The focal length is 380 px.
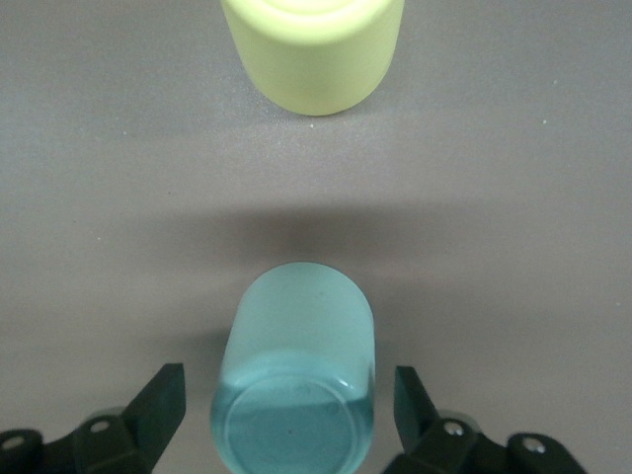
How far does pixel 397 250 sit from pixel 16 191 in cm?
19.9

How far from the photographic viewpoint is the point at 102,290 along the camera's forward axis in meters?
0.204

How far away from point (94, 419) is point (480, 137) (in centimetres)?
19.3

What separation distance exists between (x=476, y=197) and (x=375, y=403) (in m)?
0.125

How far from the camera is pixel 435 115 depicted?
0.605 feet

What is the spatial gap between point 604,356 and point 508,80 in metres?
0.156

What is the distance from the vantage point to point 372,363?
15.4 cm

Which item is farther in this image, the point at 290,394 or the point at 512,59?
the point at 512,59

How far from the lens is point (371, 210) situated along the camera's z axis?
0.194 meters

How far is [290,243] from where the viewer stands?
7.79 inches

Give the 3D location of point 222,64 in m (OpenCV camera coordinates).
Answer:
(-0.046, -0.083, 0.182)

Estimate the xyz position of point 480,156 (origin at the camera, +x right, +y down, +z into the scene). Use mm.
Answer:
(80, -40, 188)

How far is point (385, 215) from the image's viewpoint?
19.4cm

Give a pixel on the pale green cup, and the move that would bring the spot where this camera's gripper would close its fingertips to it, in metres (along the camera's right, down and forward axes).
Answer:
(295, 379), offset (0.004, -0.015, -0.043)

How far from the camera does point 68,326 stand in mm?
208

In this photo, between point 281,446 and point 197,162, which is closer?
point 281,446

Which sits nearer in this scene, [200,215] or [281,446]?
[281,446]

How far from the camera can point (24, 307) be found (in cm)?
20.7
